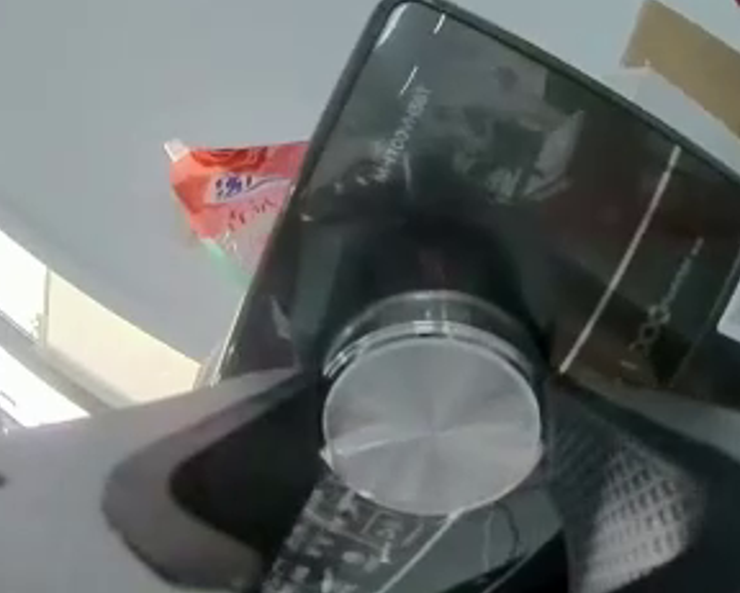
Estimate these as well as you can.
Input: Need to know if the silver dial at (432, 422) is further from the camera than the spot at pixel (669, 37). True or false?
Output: false
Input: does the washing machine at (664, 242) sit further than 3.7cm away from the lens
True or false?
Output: true
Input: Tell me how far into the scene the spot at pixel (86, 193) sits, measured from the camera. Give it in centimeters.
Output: 96.7cm
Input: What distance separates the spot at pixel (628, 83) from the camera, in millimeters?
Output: 529mm
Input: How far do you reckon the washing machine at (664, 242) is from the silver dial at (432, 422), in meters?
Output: 0.081m
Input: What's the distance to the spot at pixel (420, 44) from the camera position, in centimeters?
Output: 8.6cm
